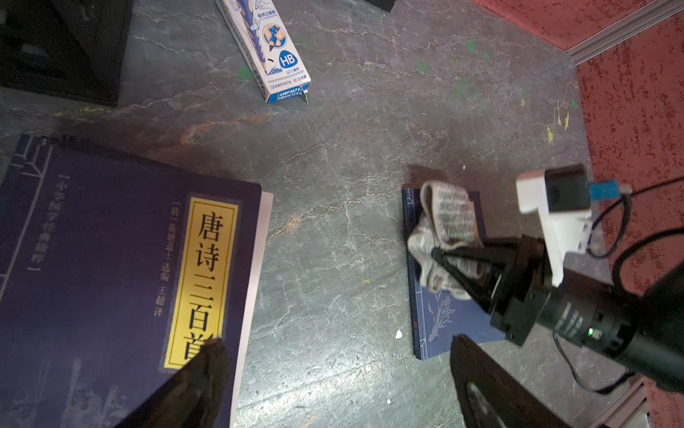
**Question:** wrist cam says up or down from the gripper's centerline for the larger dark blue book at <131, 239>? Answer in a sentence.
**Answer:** That's a move up.

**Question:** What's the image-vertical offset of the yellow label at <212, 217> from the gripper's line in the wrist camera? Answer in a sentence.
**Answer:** Offset is 2.4 cm up.

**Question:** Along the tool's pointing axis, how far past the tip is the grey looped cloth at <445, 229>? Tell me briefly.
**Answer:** 16.7 cm in the pointing direction.

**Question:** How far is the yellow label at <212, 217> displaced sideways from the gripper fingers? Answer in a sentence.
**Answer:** That's 7.2 cm left.

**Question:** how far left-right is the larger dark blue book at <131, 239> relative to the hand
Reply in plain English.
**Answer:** 11.8 cm left to line up with the larger dark blue book at <131, 239>.

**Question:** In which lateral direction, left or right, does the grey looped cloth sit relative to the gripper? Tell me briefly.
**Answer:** Hmm, right.

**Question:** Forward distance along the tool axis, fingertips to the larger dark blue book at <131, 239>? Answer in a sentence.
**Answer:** It's 5.3 cm.

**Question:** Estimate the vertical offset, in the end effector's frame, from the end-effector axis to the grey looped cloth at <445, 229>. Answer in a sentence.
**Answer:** The TCP, moving up or down in the end effector's frame to center on the grey looped cloth at <445, 229>, needs to go 4.8 cm down.

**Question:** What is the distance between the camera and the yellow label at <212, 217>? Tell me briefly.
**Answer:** Roughly 13.6 cm from the viewpoint.

